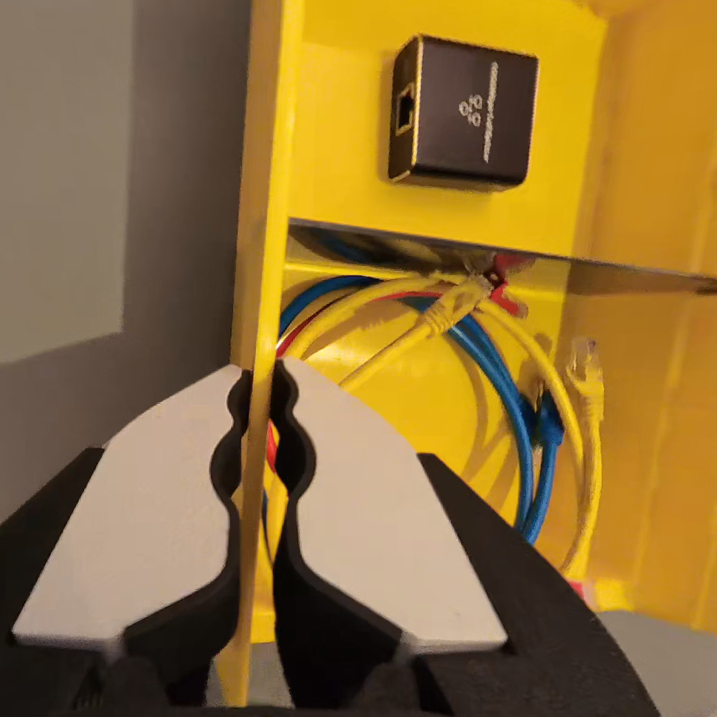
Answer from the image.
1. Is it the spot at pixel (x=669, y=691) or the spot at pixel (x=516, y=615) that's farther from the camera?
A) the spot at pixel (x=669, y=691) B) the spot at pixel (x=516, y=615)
A
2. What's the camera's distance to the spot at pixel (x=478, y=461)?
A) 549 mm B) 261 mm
B
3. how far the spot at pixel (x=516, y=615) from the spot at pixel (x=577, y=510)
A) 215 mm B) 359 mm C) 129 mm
A
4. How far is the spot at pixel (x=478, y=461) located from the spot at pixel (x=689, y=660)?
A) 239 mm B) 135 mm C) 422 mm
A
